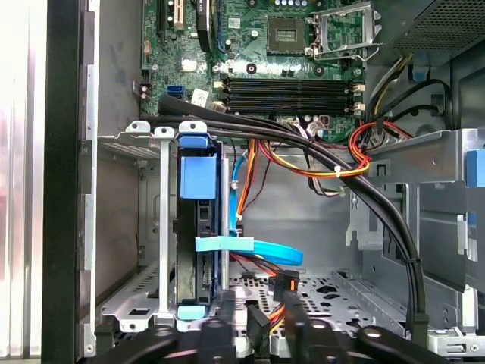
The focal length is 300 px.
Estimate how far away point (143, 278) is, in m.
0.267
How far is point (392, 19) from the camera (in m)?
0.287
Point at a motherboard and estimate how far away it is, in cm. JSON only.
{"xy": [285, 58], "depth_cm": 33.4}
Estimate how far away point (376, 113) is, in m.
0.326
